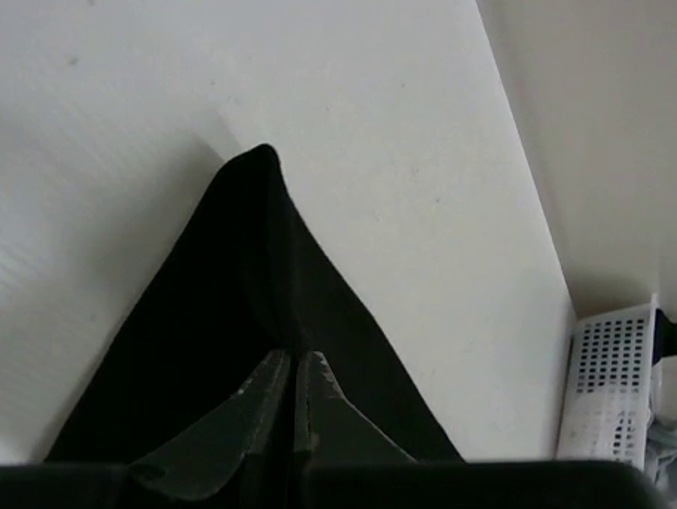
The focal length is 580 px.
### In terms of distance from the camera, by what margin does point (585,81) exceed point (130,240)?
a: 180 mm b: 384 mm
b

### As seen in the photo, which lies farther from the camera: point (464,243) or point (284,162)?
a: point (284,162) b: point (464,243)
b

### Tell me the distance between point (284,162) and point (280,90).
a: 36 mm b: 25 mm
a

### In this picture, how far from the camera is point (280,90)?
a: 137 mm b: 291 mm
b

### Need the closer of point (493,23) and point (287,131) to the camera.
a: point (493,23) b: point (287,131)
b

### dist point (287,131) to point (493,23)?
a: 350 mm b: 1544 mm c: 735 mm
a

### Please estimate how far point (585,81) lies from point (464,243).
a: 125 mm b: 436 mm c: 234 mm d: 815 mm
c

